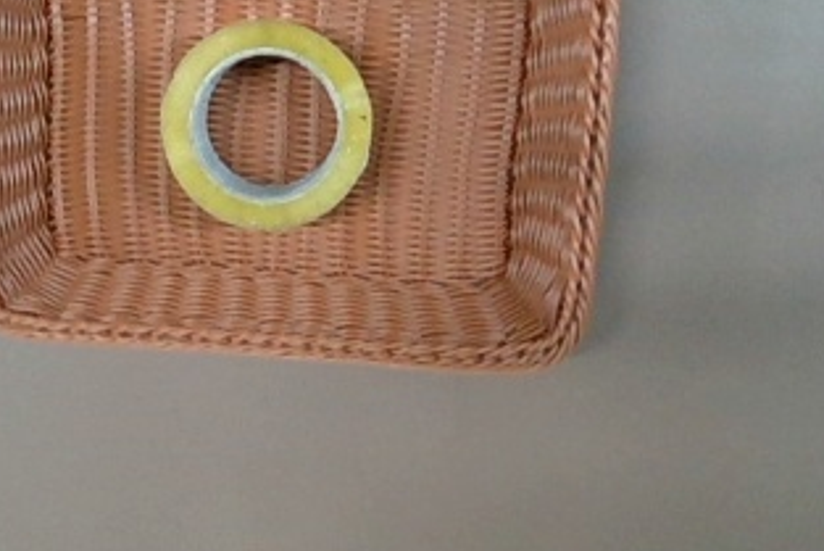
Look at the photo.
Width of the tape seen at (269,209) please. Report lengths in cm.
About 11.1 cm.
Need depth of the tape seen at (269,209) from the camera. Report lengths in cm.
About 55.8 cm.
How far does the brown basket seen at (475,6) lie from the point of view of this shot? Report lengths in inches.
About 22.7 in.
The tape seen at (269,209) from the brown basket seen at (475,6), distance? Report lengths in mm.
About 164 mm.
